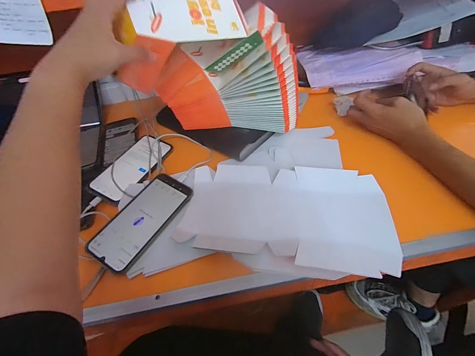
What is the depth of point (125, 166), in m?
0.457
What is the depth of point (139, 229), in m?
0.372
